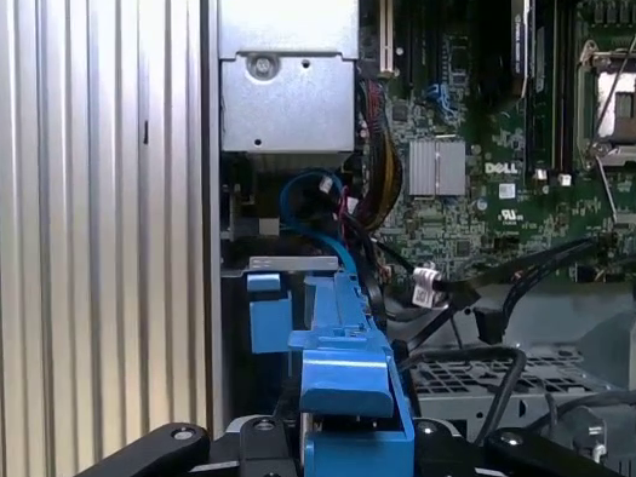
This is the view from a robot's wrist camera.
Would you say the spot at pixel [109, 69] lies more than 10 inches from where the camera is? Yes.
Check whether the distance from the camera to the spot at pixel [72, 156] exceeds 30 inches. No.
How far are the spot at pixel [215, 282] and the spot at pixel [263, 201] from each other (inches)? 3.4
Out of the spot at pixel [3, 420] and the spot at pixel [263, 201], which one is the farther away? spot at pixel [3, 420]
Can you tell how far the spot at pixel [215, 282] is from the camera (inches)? 8.7
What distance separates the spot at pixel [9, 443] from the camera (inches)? 14.6
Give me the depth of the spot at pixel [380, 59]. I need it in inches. 14.3
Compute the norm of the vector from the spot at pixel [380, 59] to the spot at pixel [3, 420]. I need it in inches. 16.4
